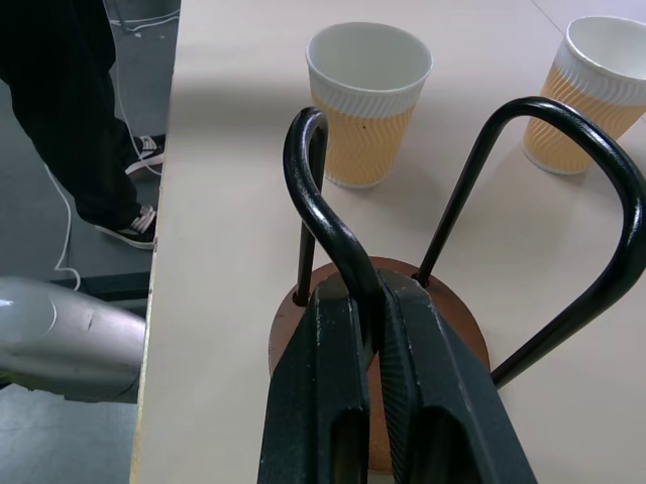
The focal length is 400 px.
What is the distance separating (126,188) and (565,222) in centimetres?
102.6

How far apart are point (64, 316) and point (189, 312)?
0.692 ft

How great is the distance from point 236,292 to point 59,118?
0.803 meters

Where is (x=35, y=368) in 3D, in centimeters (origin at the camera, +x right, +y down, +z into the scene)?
(-25.1, 11.2, 35.1)

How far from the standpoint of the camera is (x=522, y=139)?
1.062 feet

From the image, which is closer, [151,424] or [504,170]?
[151,424]

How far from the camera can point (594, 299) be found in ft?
0.292

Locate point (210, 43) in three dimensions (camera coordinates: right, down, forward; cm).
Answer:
(-10.4, -19.5, 38.5)

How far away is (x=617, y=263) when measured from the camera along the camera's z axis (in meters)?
0.083

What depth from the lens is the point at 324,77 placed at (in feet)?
0.730

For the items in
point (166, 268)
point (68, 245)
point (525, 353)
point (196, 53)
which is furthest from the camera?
point (68, 245)

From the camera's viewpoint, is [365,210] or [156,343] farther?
[365,210]

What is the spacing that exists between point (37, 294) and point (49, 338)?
4.0 cm

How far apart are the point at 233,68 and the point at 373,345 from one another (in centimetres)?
35.0

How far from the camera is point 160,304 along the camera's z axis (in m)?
0.231

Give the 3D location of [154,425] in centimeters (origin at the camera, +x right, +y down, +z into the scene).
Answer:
(-8.0, 9.0, 19.5)

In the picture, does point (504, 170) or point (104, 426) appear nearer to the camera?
point (504, 170)

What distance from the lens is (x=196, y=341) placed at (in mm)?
220

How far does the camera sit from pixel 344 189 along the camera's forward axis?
28.9 centimetres

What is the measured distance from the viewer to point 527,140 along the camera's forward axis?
0.310 m

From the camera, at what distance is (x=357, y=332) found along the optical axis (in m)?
0.069

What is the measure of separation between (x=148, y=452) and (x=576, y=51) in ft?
1.092

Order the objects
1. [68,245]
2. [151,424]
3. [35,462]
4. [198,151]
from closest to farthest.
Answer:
[151,424] < [198,151] < [35,462] < [68,245]
